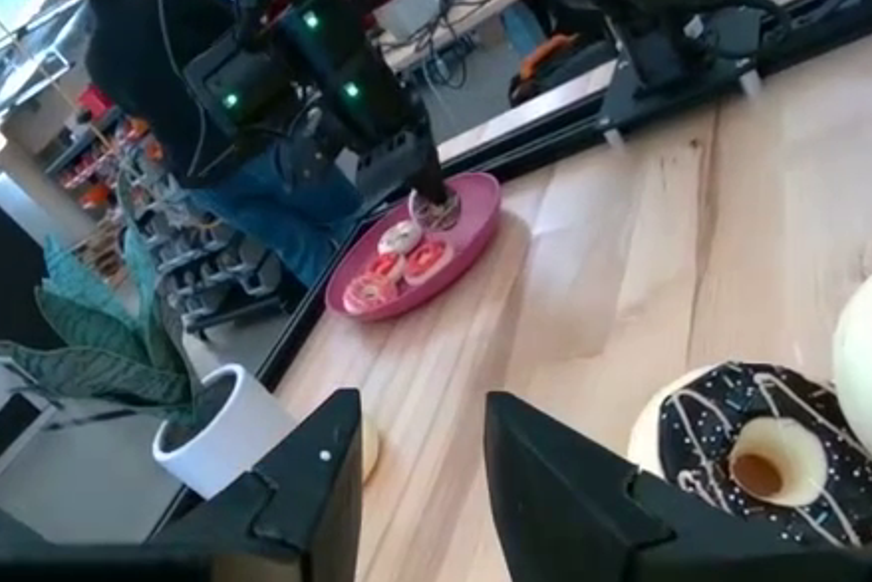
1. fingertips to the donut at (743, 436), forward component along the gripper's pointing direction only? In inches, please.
3.8 inches
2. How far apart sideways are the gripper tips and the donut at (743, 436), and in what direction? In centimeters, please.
Right by 12.0 centimeters
